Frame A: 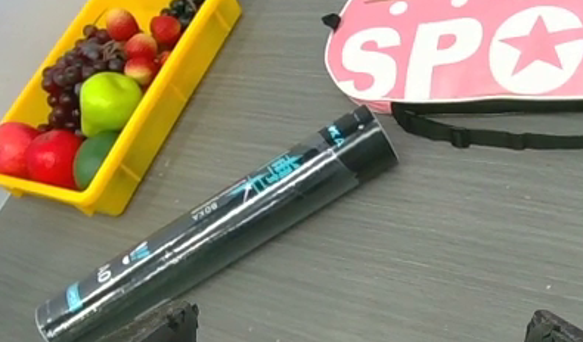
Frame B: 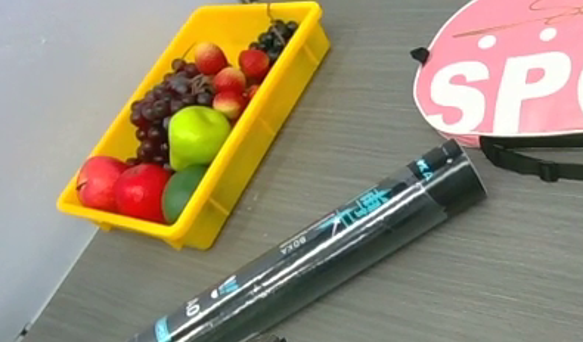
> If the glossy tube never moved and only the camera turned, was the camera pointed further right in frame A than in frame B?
Yes.
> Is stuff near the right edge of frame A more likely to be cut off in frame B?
Yes.
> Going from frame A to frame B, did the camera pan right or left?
Left.
